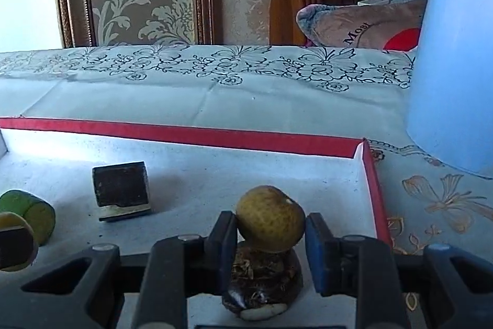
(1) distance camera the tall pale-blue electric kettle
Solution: 26.4 centimeters
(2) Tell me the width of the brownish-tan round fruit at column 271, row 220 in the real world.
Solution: 2.7 centimeters
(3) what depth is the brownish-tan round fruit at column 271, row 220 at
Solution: 13.9 centimeters
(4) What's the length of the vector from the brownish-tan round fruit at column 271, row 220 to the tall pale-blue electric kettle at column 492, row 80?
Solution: 22.2 centimeters
